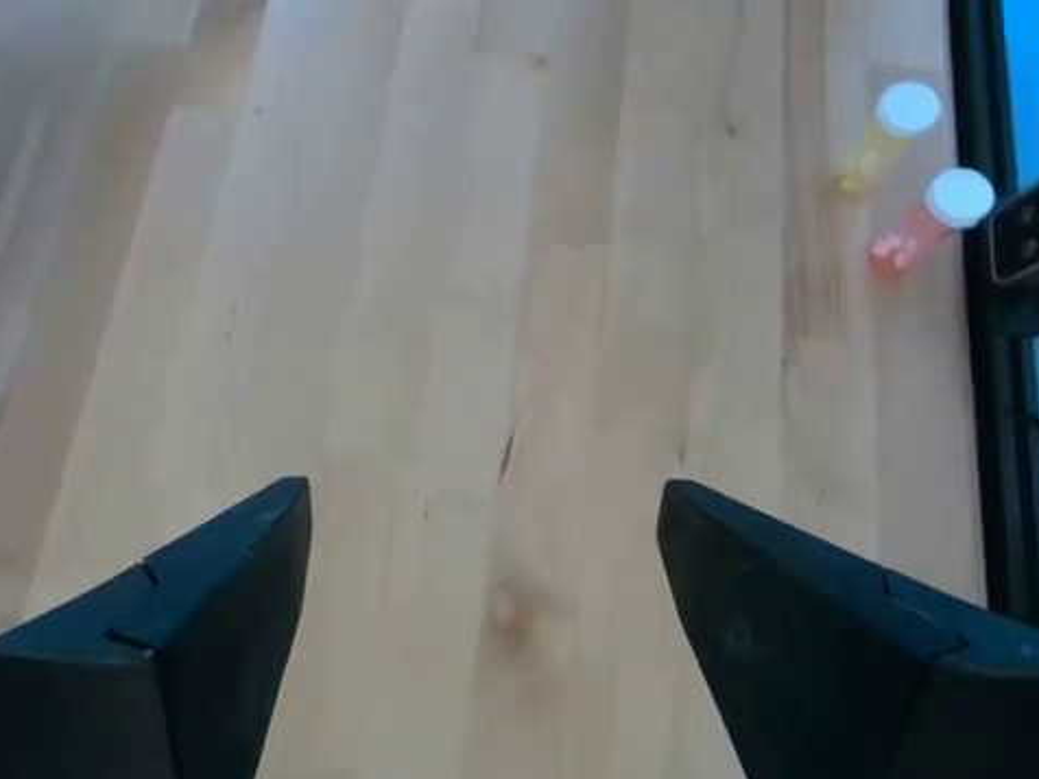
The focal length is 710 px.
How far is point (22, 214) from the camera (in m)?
0.442
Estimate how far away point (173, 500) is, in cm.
37.9
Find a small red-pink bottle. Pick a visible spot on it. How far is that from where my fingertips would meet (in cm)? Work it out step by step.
Where the fingertips would meet: pixel (481, 524), depth ≈ 11.0 cm
Small red-pink bottle: pixel (957, 206), depth ≈ 32.8 cm
Forward = object depth − fingertip depth = 32.8 − 11.0 = 21.8 cm
Right of the fingertips ≈ 24.4 cm
Down from the fingertips ≈ -11.0 cm
Total distance = √(forward² + right² + down²) = √(21.8² + 24.4² + (-11.0)²) = 34.5 cm
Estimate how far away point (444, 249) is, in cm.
41.0
